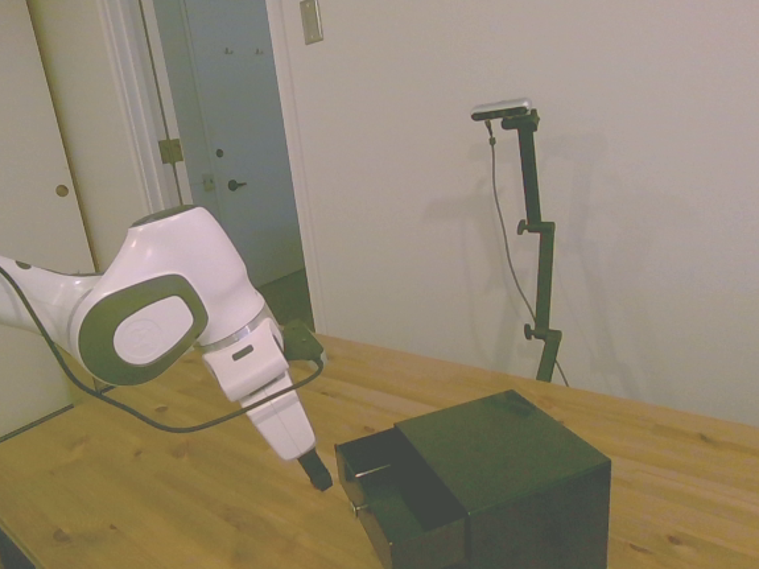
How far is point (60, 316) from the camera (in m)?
0.50
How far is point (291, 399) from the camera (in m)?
0.48
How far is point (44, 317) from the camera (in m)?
0.51
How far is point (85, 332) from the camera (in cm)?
42.6
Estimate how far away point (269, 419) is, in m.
0.47
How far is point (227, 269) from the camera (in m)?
0.50
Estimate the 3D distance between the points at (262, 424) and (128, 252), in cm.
19.7
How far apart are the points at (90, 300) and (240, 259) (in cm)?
14.3
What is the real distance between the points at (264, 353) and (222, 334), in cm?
4.8
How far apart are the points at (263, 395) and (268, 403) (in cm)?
0.9
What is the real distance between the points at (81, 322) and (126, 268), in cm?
5.8
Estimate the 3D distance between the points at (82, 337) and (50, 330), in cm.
10.7
